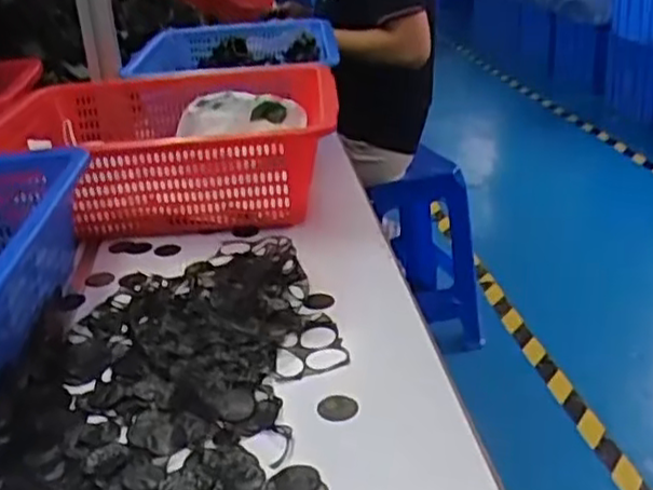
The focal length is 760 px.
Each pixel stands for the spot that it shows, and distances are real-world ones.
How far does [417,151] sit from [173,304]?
110.7cm

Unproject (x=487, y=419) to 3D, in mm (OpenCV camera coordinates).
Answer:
(326, 354, 1566)

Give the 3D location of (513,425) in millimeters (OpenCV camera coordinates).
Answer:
(376, 364, 1558)

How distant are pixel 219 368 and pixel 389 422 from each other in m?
0.132

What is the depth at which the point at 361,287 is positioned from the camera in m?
0.688

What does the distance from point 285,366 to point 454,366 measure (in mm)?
1242

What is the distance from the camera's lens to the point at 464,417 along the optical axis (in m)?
0.530

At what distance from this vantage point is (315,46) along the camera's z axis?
1.098m

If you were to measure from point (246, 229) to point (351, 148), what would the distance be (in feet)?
2.677

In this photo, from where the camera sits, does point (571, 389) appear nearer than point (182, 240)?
No

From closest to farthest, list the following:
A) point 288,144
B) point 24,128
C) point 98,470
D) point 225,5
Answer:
point 98,470 < point 288,144 < point 24,128 < point 225,5

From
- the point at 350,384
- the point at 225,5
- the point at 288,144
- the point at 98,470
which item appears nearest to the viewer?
the point at 98,470

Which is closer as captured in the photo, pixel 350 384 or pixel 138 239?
pixel 350 384

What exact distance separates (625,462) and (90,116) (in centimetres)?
118.4

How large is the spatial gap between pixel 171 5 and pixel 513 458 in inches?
42.08

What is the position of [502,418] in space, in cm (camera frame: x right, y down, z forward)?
(35.7, 35.3, 157.2)

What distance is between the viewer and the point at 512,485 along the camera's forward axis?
142.3 cm

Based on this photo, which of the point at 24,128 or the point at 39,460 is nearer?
the point at 39,460

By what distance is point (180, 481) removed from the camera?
1.536 ft

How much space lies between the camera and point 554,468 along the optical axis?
1456 millimetres

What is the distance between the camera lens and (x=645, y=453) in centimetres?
153.1

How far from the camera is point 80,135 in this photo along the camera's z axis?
971 mm

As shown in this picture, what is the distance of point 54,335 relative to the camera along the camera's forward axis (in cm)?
63.4
